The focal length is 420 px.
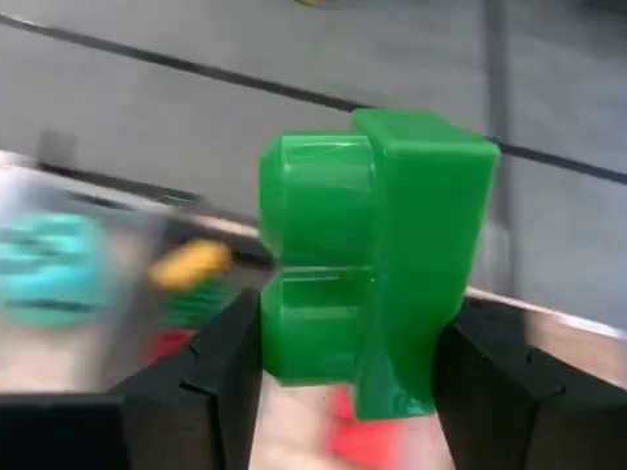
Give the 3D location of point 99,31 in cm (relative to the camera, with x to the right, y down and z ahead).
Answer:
(-106.7, -101.5, 208.6)

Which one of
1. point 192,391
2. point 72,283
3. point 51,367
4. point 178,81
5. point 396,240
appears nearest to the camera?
point 192,391

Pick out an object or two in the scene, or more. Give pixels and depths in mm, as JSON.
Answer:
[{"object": "green brick", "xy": [376, 263], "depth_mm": 85}]

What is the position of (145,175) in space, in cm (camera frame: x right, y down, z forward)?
(-65.1, -23.1, 163.1)

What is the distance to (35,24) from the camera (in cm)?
205.4

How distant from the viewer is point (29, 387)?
1.257ft

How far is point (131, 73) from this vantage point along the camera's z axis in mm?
1949

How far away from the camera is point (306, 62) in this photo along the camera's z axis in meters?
2.19

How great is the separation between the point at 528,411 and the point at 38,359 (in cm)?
45.7

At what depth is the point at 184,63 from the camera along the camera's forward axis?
2050 millimetres

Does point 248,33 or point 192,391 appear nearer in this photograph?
point 192,391

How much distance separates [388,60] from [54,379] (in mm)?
2286

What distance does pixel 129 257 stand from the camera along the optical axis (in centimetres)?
46.3

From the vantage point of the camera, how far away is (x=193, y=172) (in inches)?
65.99

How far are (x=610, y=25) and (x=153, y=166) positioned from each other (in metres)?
3.10

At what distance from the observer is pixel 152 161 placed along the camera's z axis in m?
1.68

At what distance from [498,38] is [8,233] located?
285.7cm

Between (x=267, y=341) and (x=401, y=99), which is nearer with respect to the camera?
(x=267, y=341)
